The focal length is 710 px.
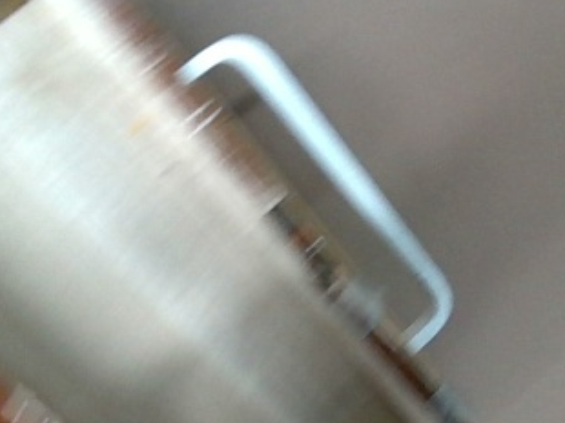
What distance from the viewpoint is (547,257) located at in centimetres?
49.8

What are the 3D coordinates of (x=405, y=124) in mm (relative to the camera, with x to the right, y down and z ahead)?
(82, -57, 466)

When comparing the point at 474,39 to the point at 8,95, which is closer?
the point at 8,95

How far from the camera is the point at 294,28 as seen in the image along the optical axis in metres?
0.45

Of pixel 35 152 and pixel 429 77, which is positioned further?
pixel 429 77

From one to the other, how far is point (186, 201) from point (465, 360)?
0.889ft

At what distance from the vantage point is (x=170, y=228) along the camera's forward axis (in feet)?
1.09

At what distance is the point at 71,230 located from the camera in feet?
1.07

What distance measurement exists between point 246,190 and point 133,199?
72 millimetres

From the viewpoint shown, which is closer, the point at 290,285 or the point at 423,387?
the point at 423,387

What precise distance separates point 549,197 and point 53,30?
34.6 cm

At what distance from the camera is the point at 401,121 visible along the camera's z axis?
466mm

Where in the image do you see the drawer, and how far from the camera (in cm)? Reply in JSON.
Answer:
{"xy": [124, 309], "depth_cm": 33.6}

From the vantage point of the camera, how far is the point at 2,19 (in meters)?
0.30

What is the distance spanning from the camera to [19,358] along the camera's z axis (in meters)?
0.33

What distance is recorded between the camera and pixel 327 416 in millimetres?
367

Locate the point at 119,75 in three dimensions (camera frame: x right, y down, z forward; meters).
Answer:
(-0.067, -0.056, 0.303)

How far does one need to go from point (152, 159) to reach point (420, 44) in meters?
0.22
